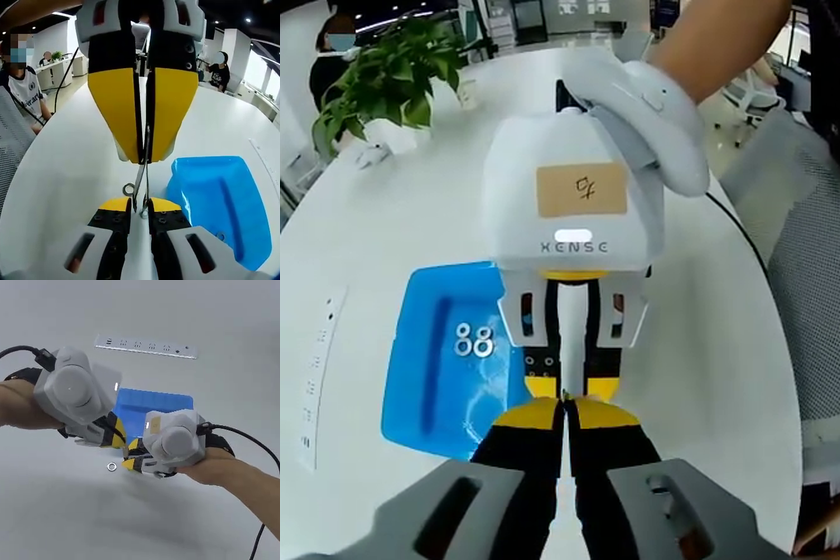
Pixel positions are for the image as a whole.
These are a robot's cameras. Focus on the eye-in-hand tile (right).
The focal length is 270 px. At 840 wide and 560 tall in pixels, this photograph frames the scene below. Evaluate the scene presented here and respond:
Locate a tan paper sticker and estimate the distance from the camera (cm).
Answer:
(583, 189), 7.4 cm

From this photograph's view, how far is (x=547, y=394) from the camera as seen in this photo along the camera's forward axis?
0.163 metres

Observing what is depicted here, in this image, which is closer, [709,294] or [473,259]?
[709,294]

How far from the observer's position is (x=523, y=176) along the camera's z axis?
76 mm

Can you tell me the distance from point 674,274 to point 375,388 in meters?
0.355

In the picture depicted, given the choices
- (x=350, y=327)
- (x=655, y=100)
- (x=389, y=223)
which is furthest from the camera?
(x=389, y=223)

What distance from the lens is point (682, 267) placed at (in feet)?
0.876

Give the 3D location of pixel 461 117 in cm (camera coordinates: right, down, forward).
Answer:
(-26.5, -43.1, 58.0)

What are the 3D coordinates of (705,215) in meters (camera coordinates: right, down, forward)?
(0.189, -0.085, 0.303)

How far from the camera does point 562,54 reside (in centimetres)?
97.1

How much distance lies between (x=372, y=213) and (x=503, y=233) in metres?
0.483

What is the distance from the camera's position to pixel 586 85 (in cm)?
6.9

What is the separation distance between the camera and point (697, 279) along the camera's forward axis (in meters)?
0.257

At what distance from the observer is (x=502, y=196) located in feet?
0.257

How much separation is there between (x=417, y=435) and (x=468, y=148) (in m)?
0.496

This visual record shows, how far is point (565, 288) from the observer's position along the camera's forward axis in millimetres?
271

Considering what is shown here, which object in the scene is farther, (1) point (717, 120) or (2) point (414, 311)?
(1) point (717, 120)
